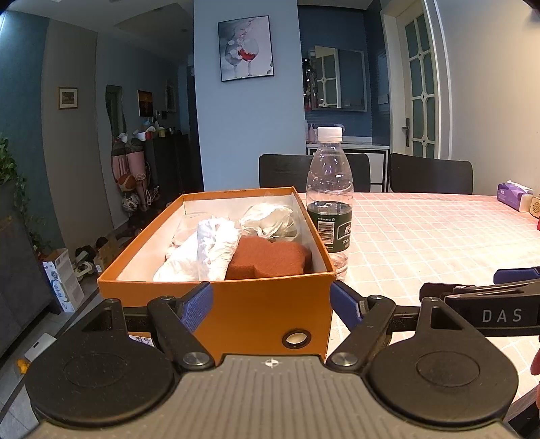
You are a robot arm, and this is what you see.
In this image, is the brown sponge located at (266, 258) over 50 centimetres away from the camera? No.
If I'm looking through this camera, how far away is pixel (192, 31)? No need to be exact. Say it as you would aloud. Two hundred forty-one centimetres.
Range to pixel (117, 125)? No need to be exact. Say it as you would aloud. Two hundred thirty centimetres.
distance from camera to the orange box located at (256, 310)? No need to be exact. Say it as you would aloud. Nineteen centimetres.
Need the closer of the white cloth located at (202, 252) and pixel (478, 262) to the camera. The white cloth located at (202, 252).
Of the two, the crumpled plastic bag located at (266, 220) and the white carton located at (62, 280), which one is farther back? The white carton.
